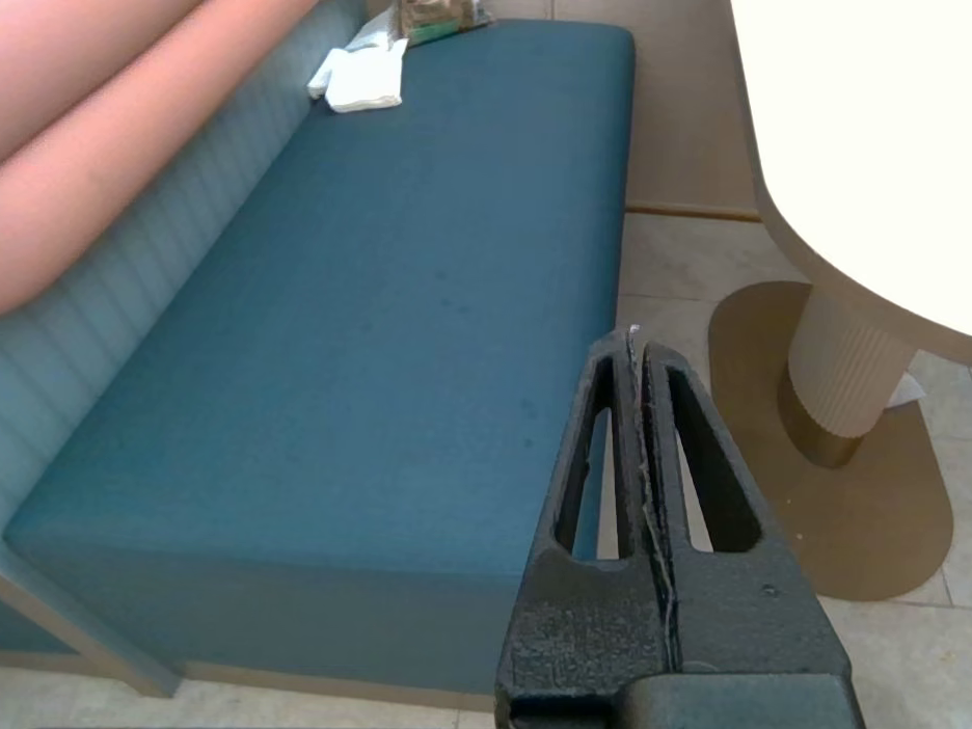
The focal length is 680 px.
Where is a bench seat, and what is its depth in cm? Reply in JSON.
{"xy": [402, 313], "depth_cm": 79.0}
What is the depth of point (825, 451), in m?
1.184
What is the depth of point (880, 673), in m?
1.021
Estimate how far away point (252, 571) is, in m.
0.607
